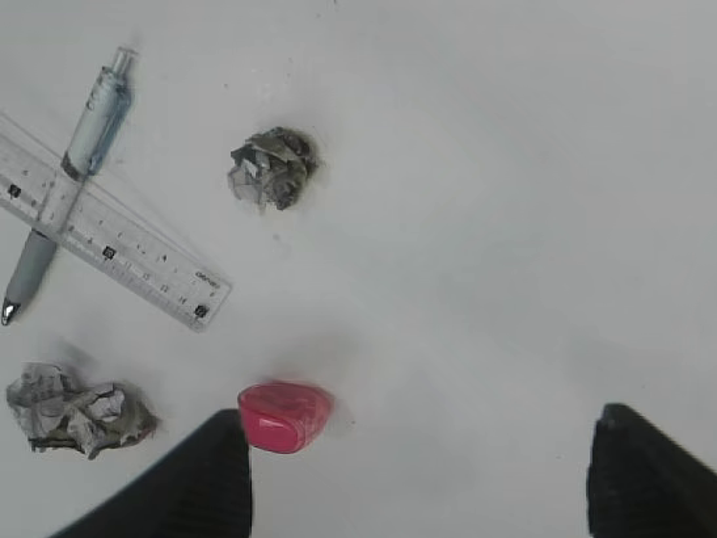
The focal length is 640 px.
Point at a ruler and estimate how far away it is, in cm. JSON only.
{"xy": [102, 235], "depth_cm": 31.1}
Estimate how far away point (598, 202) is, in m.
0.28
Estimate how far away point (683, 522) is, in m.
0.08
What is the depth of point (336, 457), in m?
0.32
